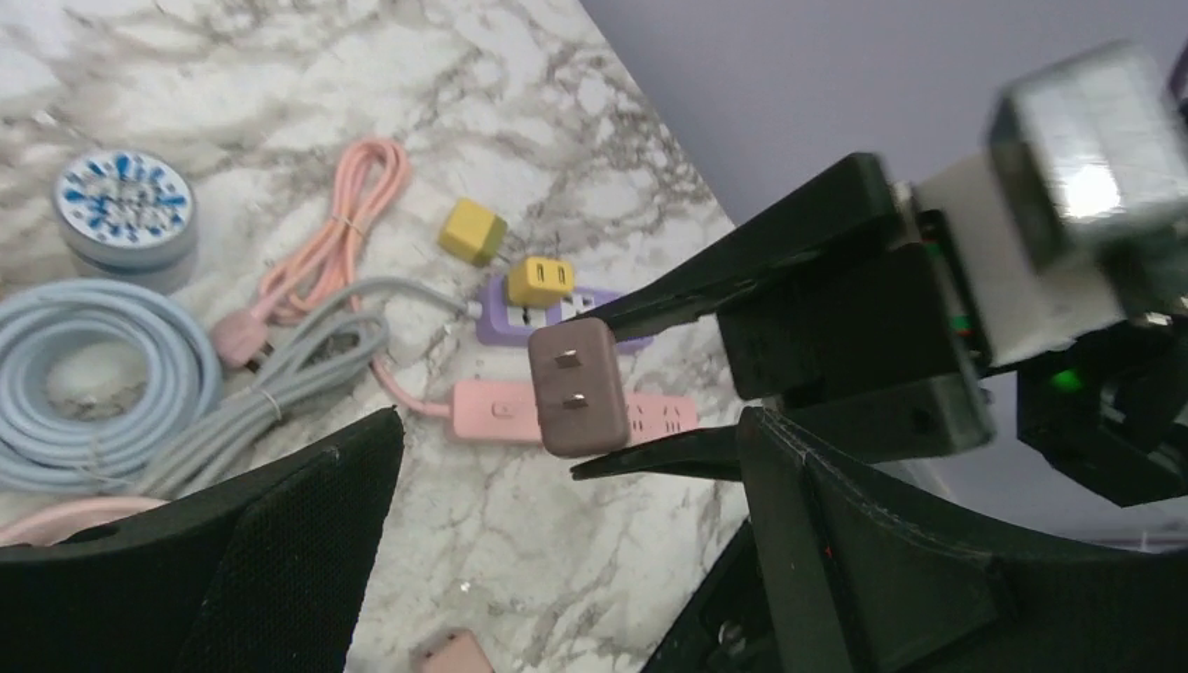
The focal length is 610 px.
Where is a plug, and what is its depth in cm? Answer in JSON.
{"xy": [583, 421], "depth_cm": 18.9}
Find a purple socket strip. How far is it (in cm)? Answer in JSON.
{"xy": [505, 328], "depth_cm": 47.7}
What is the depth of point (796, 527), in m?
0.108
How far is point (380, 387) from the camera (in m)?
0.439
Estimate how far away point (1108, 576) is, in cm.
4.6
